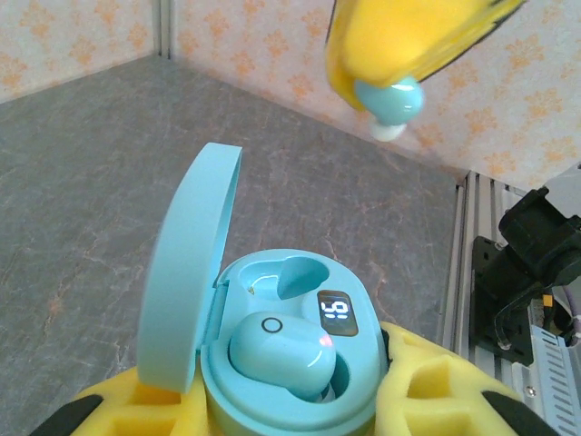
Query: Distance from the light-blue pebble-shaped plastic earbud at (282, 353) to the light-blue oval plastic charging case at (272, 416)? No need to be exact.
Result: 10 mm
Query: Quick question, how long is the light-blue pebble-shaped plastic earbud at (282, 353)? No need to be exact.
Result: 21 mm
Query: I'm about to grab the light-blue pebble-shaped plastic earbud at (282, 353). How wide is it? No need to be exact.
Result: 13 mm
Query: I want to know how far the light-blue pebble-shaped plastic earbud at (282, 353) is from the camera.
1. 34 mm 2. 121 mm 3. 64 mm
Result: 3. 64 mm
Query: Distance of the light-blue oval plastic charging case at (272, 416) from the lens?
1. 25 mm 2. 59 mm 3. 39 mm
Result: 2. 59 mm
